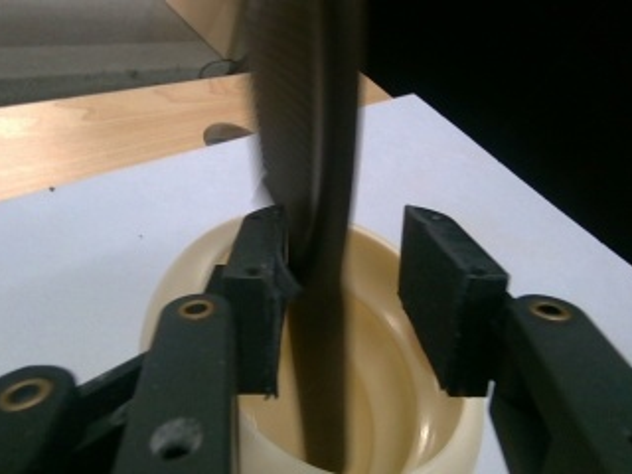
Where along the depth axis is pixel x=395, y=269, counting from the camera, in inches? 6.0 in
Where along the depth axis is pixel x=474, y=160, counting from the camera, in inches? 17.3 in
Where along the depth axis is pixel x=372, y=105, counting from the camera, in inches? 17.3 in
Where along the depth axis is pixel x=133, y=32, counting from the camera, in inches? 62.7 in
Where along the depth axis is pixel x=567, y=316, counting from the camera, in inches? 2.8 in
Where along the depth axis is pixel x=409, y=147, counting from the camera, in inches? 16.2 in
